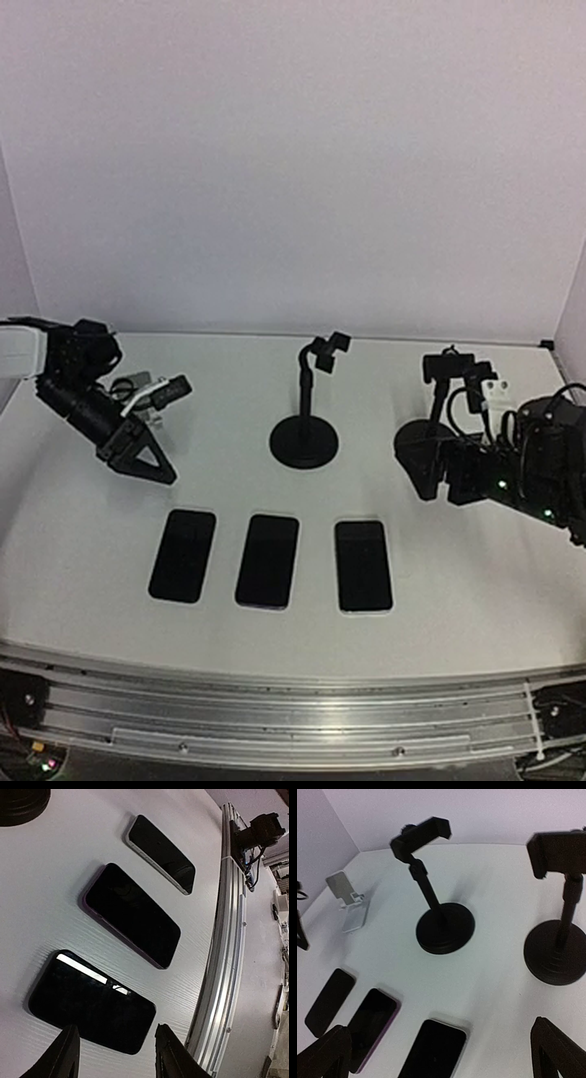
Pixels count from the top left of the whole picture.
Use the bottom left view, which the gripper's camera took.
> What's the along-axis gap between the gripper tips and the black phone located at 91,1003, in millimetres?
88 mm
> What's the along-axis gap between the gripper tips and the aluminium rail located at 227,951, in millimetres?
246 mm
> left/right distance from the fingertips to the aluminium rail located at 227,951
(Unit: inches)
right: 8.5 in
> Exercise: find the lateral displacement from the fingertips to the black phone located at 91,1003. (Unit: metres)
left: 0.026 m
